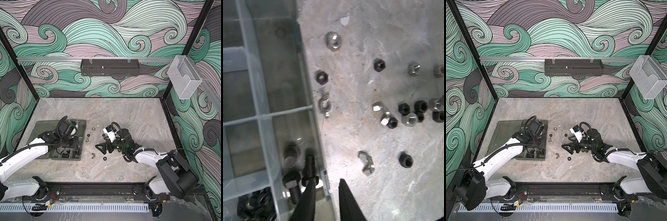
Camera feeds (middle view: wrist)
- hand-cam up/down offset from the tool axis to the screws located at (293, 188): Down 8 cm
- range to the screws located at (293, 188): 18 cm
- fingertip move to the containers located at (229, 88): Left 14 cm, up 4 cm, forward 12 cm
